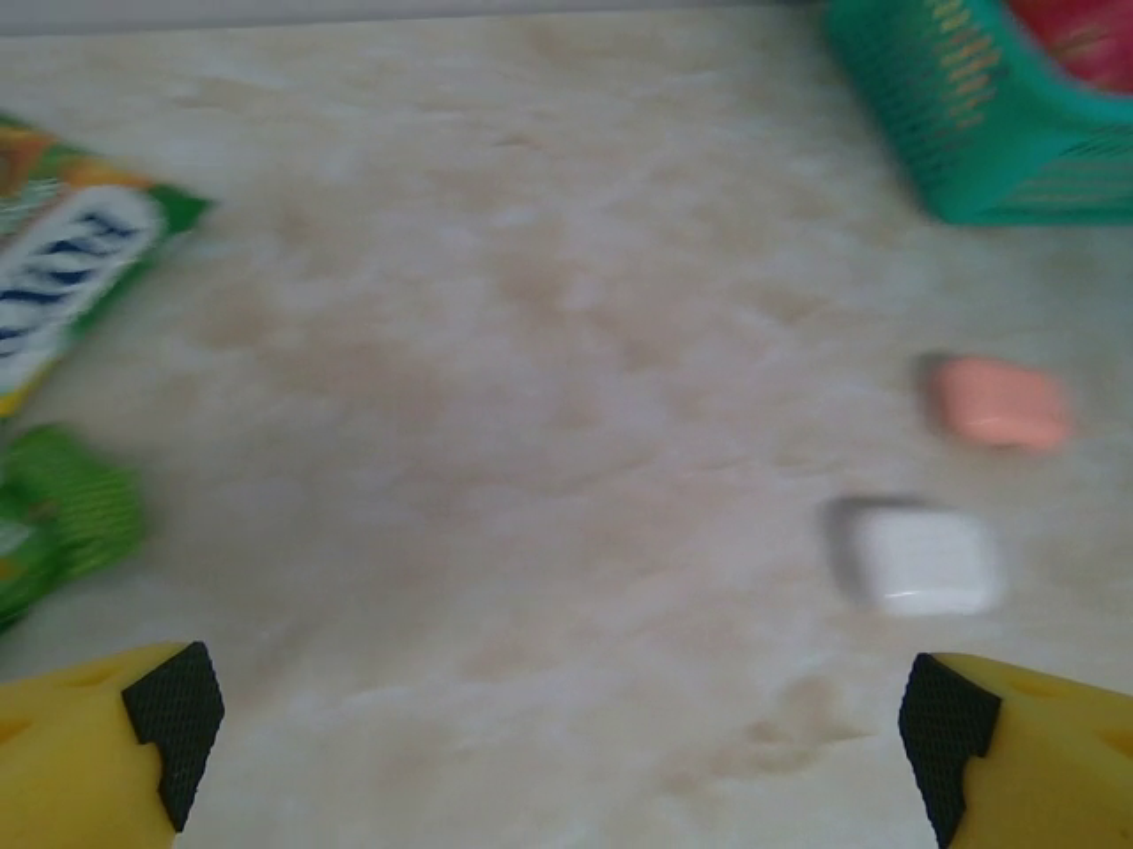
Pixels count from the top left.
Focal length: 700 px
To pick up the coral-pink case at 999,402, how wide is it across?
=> approximately 6.0 centimeters
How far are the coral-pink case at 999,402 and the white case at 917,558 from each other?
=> approximately 9.1 centimeters
